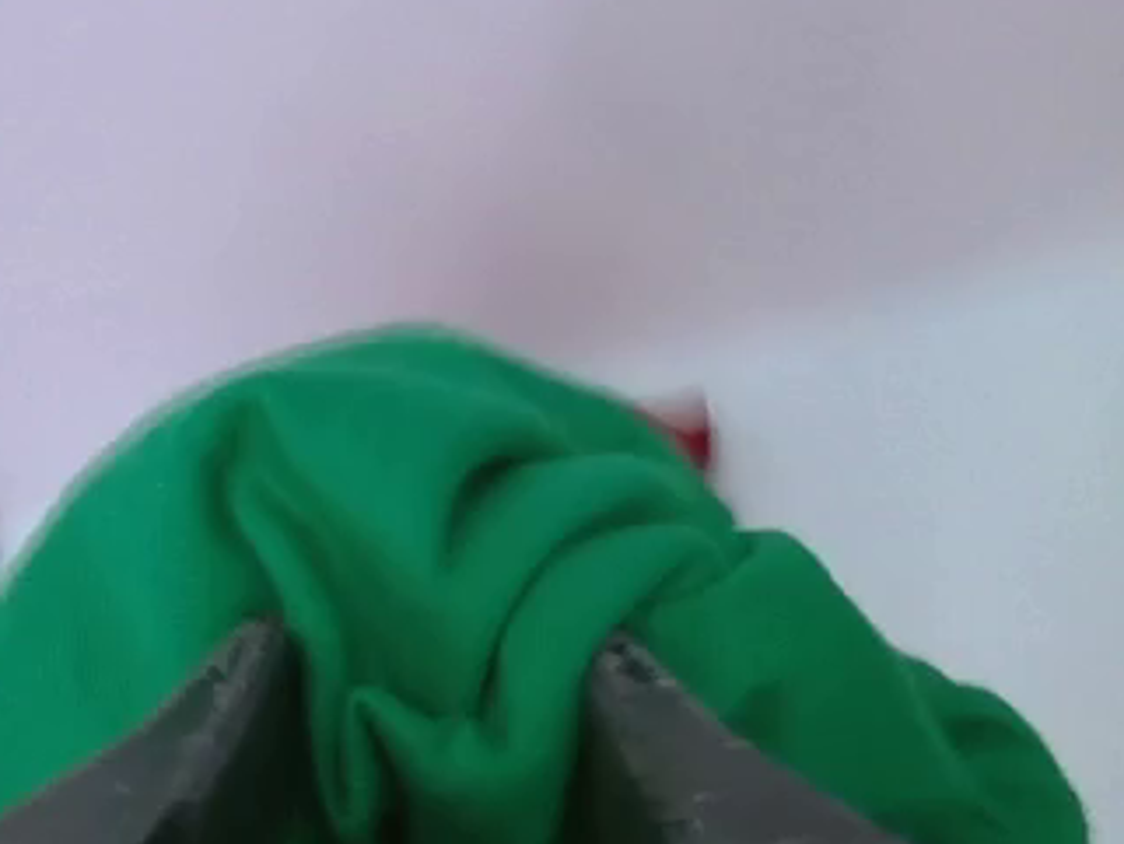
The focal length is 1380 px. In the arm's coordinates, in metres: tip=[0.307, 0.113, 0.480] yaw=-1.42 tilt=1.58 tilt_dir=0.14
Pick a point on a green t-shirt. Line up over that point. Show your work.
Green t-shirt: at (460, 471)
Where the gripper would land: (428, 647)
Gap right in the picture ≈ 0.008 m
Gap up in the picture ≈ 0.016 m
Picture right, in the arm's axes = (cos(yaw), sin(yaw)) = (cos(-1.42), sin(-1.42)) = (0.150, -0.989)
Picture up, in the arm's axes = (-sin(yaw), cos(yaw)) = (0.989, 0.150)
Move = gap right × picture right + gap up × picture up = 0.008 × (0.150, -0.989) + 0.016 × (0.989, 0.150) = (0.017, -0.006) m
Target = tip + move = (0.307, 0.113) + (0.017, -0.006) = (0.324, 0.107) m
Length of the move = √(0.017² + (-0.006)²) = 0.018 m
Lined up already (within 0.02 m)? 0.018 < 0.02, so yes
